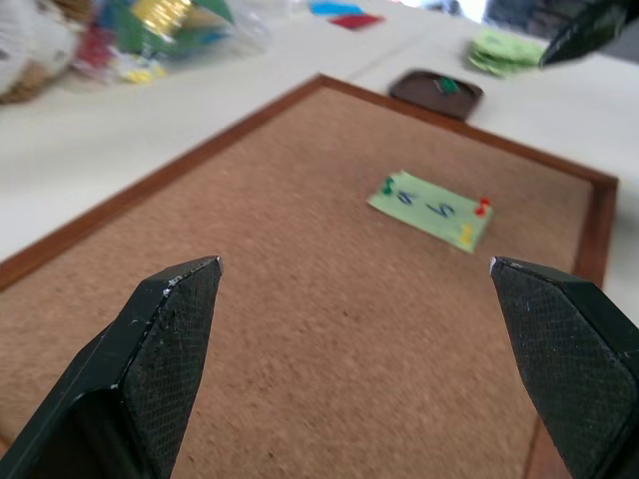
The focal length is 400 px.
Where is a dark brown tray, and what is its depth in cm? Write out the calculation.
Position in the image: (409, 95)
Edge pixels: (397, 79), (476, 105)
Size in pixels = sqrt((476 - 397)^2 + (105 - 79)^2) = 83 px
Real size ≈ 8.5 cm
Depth = focal length * real size / size in pixels = 400 * 8.5 / 83 = 41.0 cm
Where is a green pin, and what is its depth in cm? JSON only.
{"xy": [449, 86], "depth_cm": 40.5}
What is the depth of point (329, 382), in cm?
19.2
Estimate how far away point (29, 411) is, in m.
0.173
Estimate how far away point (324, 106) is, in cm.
38.6
